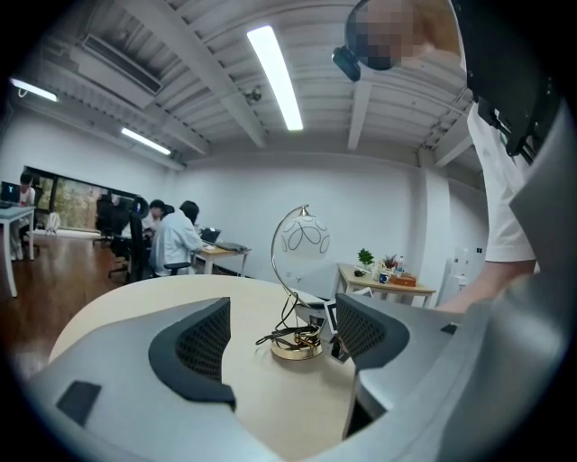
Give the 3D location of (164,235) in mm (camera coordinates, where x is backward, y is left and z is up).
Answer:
(-985, 1090, -60)

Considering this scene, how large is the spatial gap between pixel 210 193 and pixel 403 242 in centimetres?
408.8

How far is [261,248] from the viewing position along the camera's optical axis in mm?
2534

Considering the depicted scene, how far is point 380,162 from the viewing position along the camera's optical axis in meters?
2.051

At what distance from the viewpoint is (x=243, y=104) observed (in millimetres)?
1623

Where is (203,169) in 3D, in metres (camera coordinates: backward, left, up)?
(-3.094, 2.167, 1.554)

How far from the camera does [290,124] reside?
57.07 inches

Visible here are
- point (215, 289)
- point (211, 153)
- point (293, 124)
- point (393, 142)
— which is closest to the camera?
point (215, 289)

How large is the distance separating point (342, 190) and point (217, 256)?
6.967 feet

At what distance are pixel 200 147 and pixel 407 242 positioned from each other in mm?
4840

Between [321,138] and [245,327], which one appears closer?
[245,327]

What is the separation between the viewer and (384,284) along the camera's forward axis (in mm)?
1096

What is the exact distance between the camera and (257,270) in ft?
8.322

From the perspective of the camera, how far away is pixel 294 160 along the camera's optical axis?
245.6cm

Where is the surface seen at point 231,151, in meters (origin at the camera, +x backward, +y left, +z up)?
(-2.789, 1.266, 1.791)

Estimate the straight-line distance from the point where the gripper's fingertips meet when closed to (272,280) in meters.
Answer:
2.519

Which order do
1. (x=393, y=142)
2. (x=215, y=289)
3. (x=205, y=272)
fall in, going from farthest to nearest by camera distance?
1. (x=393, y=142)
2. (x=205, y=272)
3. (x=215, y=289)

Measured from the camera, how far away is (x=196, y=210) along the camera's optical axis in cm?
130.9

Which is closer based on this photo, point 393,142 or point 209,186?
point 393,142

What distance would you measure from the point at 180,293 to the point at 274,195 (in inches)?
88.91

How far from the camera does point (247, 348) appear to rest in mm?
312

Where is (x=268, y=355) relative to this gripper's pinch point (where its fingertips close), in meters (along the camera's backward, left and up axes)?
(-0.194, 0.059, -0.309)

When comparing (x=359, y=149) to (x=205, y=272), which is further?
(x=359, y=149)

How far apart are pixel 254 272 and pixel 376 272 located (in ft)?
6.793

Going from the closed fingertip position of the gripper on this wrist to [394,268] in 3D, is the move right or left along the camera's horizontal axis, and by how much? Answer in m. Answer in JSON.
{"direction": "right", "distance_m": 1.534}

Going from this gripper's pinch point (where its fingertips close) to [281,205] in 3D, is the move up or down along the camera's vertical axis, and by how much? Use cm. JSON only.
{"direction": "up", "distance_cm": 47.8}

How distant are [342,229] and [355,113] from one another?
5.665 feet
